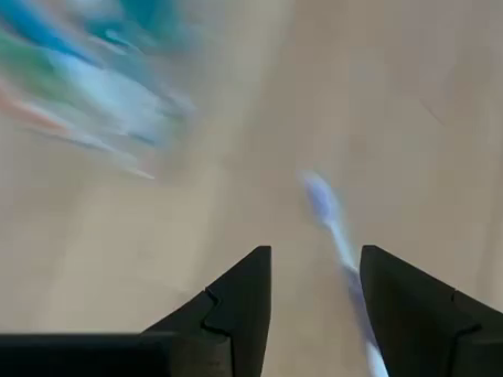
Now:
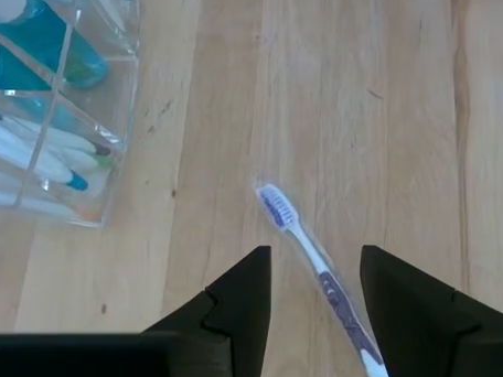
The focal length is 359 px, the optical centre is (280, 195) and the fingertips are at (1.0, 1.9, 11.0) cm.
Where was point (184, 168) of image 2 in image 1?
[245, 146]
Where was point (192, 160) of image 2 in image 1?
[254, 140]
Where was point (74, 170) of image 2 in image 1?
[147, 126]
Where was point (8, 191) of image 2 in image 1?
[90, 131]
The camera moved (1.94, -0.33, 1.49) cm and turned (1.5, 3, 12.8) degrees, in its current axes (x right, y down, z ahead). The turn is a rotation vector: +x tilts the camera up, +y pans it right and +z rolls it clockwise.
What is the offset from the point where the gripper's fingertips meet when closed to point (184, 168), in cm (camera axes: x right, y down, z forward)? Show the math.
Match in image 1: (245, 146)
Lens distortion: small
With the camera's turn undone = (245, 146) rotated by (-1.5, -3, -12.8) degrees = (217, 166)
Shift in x = 217 - 184 = 33 px
Pixels from centre = 217 - 280 = -63 px
Depth = (focal length * move right - pixels from centre * move ahead) / shift = (359 * 1.94 - (-63) * 1.49) / 33 = (696.46 - (-93.87)) / 33 = 790.33 / 33 = 23.9 cm
Right of the camera = (x - centre x) * depth / focal length = (184 - 280) * 23.9 / 359 = -6.4 cm
Down from the camera = (y - centre y) * depth / focal length = (168 - 195) * 23.9 / 359 = -1.8 cm
From the fingertips = (right, down, depth) - fingertips = (-6.4, -1.8, 23.9) - (1.0, 1.9, 11.0) = (-7.4, -3.7, 12.9) cm
Between the fingers? no
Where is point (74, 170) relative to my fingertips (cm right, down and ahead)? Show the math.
Match in image 1: (147, 126)
Lens distortion: small
With the camera's turn undone = (147, 126) rotated by (-1.5, -3, -12.8) degrees = (115, 168)
Shift in x = 115 - 74 = 41 px
Pixels from centre = 115 - 280 = -165 px
Depth = (focal length * move right - pixels from centre * move ahead) / shift = (359 * 1.94 - (-165) * 1.49) / 41 = (696.46 - (-245.85)) / 41 = 942.31 / 41 = 23.0 cm
Right of the camera ≈ -13.4 cm
Down from the camera ≈ -1.6 cm
From the fingertips = (right, down, depth) - fingertips = (-13.4, -1.6, 23.0) - (1.0, 1.9, 11.0) = (-14.4, -3.5, 12.0) cm
Between the fingers? no
